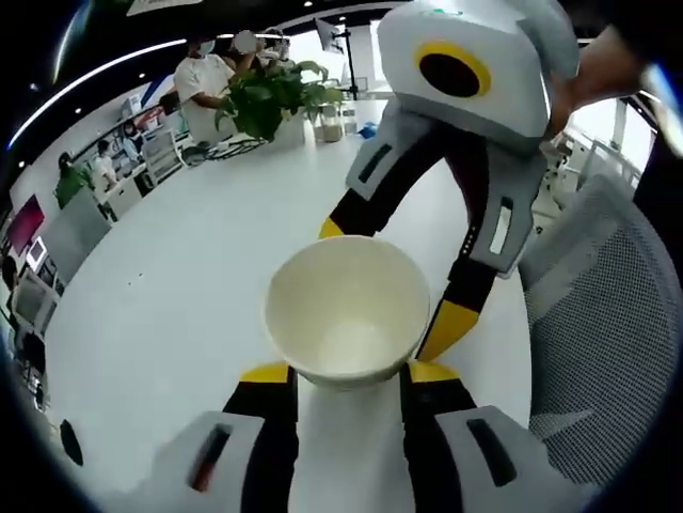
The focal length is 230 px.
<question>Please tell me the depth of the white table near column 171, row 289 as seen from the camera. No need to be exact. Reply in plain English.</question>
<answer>The camera is 27 centimeters from the white table near column 171, row 289.</answer>
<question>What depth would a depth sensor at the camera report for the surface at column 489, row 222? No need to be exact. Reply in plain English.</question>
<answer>I'd estimate 9 centimeters.</answer>
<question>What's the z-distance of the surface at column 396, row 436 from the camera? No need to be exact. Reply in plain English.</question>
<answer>The surface at column 396, row 436 sits about 13 centimeters away.</answer>
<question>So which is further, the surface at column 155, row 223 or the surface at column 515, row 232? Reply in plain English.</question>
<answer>It would be the surface at column 155, row 223.</answer>
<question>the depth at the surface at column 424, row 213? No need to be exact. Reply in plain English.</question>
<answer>It's 33 centimeters away.</answer>
